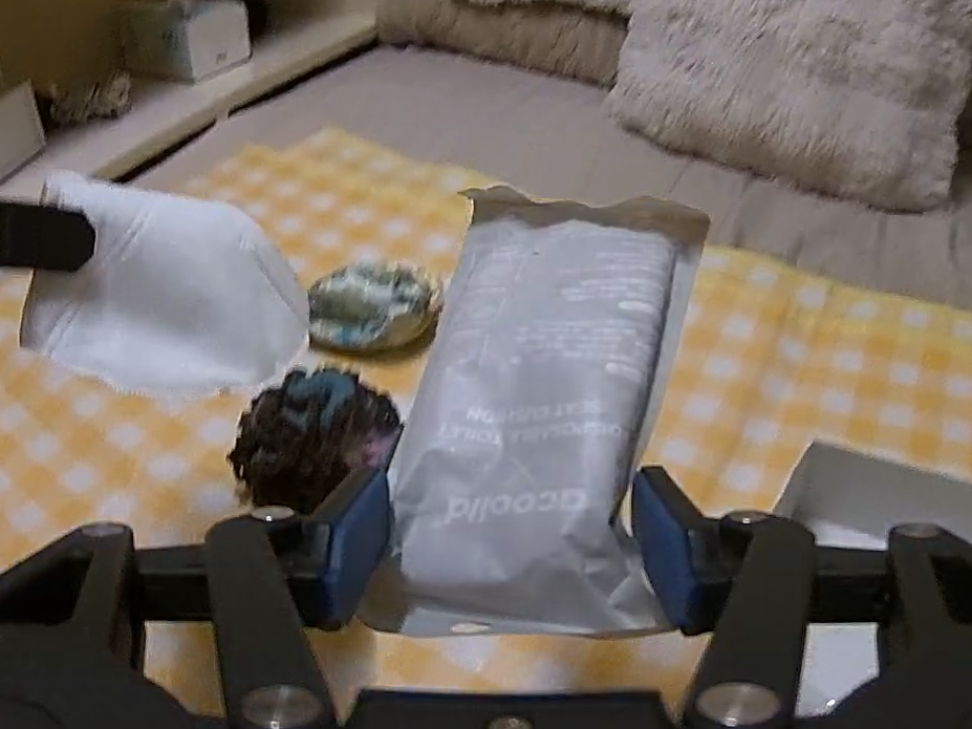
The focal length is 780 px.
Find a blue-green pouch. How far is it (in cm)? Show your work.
Location: (373, 305)
Edge pixels: (373, 260), (376, 356)
Size in the image = sqrt((376 - 373)**2 + (356 - 260)**2) = 96 px
Physical size ~ 6.2 cm
Depth = focal length * physical size / size in the image = 780 * 6.2 / 96 = 50.4 cm
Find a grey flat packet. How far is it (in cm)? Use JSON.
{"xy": [552, 400], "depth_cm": 15.0}
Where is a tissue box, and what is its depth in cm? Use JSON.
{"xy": [185, 38], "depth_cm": 79.0}
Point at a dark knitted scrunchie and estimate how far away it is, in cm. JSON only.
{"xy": [316, 431], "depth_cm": 37.1}
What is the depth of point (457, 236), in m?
0.60
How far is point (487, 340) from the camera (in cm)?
16.5
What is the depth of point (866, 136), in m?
0.62
